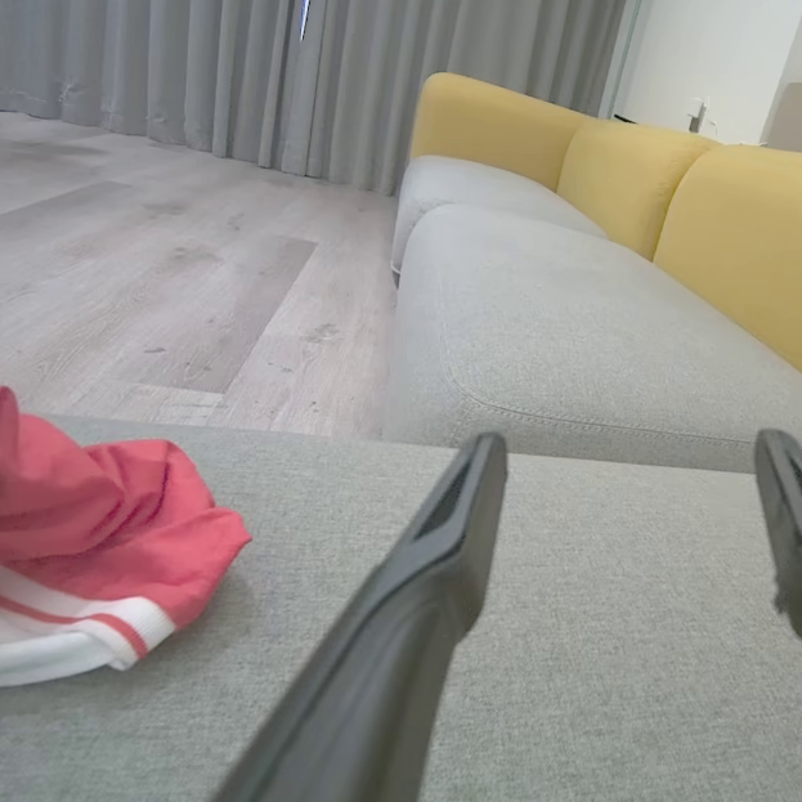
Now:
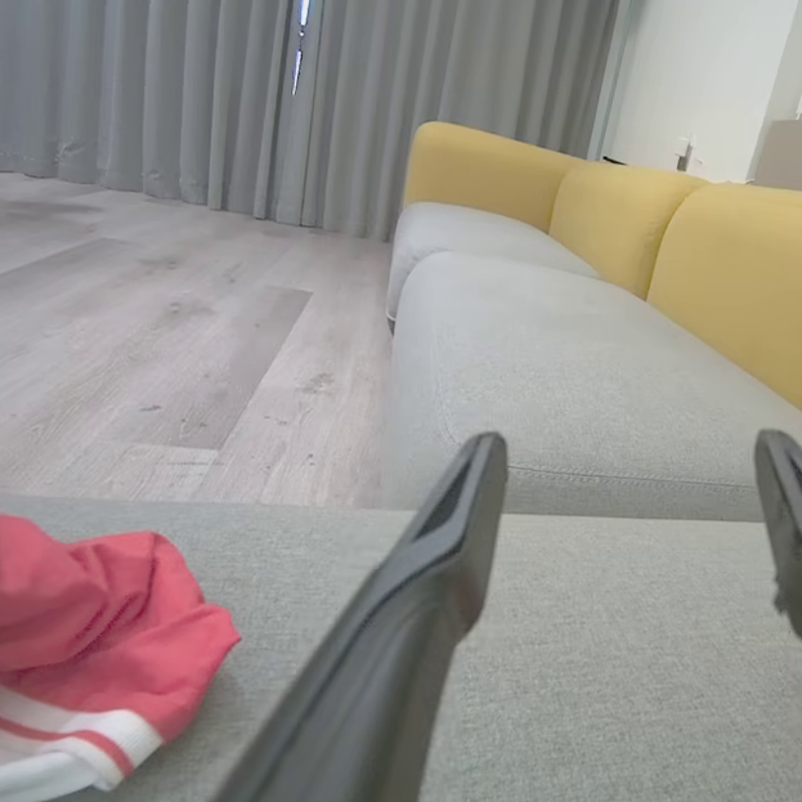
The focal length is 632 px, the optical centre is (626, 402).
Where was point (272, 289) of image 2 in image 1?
[276, 238]
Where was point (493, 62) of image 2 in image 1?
[505, 13]
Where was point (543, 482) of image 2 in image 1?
[545, 427]
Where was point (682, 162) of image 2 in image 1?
[695, 123]
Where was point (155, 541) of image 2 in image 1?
[168, 448]
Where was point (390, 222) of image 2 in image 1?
[396, 174]
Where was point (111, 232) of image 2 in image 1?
[115, 175]
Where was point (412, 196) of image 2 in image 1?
[419, 149]
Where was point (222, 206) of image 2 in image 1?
[226, 153]
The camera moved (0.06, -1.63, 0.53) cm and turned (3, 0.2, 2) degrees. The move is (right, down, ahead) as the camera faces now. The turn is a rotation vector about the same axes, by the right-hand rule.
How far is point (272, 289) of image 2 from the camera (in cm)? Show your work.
Match in image 1: (276, 238)
Lens distortion: small
Corrected for the turn = (276, 238) rotated by (-3, -0.2, -2) degrees = (272, 285)
Disparity in y = 285 - 289 = -4 px, too small to triangulate
Depth ≈ 202.1 cm
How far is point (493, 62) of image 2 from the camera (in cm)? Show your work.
Match in image 1: (505, 13)
Lens distortion: small
Corrected for the turn = (505, 13) rotated by (-3, -0.2, -2) degrees = (494, 61)
Disparity in x = 494 - 493 = 1 px, too small to triangulate
Depth ≈ 319.7 cm
